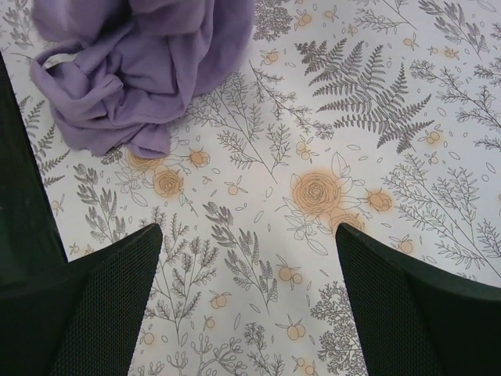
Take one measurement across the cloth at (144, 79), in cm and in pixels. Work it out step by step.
Real size ≈ 16.1 cm
Edge pixels: (32, 79), (224, 79)
Apparent size = 224 - 32 = 192 px
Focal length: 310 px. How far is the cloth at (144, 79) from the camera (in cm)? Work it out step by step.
Distance = focal length × real size / apparent size = 310 × 16.1 / 192 = 26.0 cm
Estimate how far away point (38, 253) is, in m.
0.291
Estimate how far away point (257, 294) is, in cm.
26.4
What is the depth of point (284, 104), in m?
0.308
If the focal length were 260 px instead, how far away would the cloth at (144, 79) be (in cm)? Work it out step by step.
Distance = focal length × real size / apparent size = 260 × 16.1 / 192 = 21.8 cm
